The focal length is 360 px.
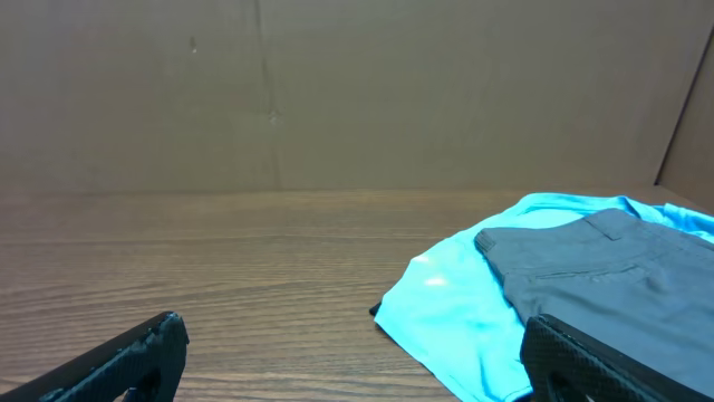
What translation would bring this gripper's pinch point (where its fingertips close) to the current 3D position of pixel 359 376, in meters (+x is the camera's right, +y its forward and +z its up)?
(0.005, 0.201, -0.110)

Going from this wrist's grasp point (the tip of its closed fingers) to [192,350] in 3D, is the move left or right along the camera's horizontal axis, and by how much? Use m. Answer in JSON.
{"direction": "left", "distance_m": 0.145}

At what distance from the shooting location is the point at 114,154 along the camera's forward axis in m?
0.605

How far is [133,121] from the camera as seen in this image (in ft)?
1.897

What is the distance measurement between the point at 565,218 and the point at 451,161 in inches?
7.79

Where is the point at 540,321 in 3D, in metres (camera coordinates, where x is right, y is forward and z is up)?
(0.046, 0.088, -0.030)

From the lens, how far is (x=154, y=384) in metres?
0.082

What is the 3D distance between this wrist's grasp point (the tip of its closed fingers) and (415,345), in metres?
0.249

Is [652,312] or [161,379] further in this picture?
[652,312]

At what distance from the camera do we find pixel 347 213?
55.5 cm

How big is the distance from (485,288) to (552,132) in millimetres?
360

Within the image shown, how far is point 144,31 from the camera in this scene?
51.7cm

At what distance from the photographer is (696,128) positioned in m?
0.563

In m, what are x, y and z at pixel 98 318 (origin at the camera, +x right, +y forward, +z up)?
(-0.256, 0.360, -0.120)

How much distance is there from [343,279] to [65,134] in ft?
1.746

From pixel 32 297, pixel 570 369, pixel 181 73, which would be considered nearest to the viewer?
pixel 570 369

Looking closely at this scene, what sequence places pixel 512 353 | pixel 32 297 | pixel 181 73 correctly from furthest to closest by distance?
pixel 181 73, pixel 32 297, pixel 512 353

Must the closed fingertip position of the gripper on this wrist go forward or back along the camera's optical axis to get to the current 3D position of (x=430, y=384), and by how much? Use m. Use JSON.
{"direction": "forward", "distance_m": 0.194}

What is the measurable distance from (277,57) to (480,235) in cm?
38.1

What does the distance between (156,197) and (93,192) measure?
12.6 cm

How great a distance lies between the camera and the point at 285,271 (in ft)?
1.400

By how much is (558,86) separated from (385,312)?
17.89 inches

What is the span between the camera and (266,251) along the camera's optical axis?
465mm

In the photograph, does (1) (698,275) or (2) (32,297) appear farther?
(2) (32,297)

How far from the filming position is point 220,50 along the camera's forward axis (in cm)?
53.0

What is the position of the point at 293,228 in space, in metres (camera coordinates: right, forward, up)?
(-0.085, 0.517, -0.041)
